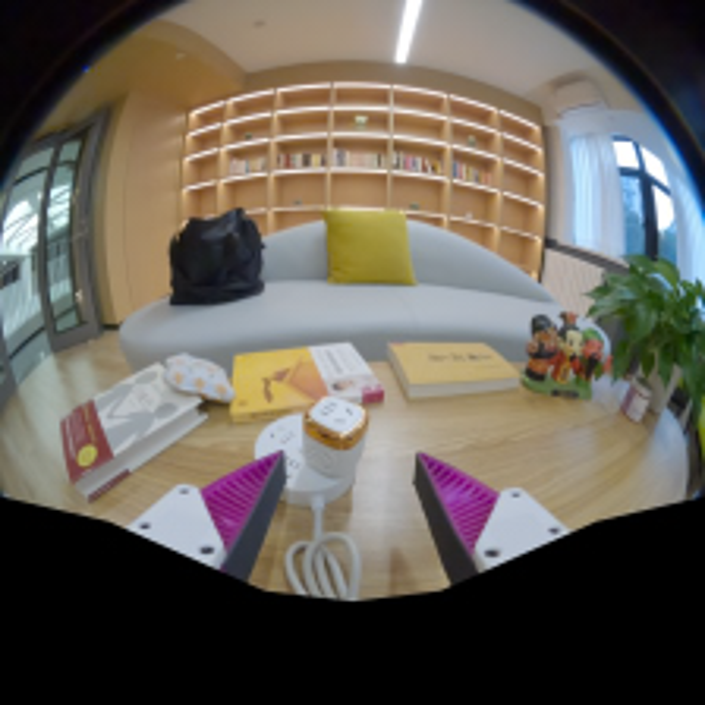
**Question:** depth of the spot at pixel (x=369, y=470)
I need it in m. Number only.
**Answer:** 0.259

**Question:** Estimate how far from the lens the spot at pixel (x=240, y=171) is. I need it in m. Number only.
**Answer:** 2.163

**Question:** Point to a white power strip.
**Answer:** (x=291, y=432)

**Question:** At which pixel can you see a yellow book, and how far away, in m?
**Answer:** (x=448, y=366), 0.408 metres

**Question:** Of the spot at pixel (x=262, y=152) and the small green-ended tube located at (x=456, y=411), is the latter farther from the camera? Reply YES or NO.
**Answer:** not found

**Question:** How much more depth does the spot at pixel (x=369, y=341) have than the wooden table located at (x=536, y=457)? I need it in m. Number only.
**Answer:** 0.531

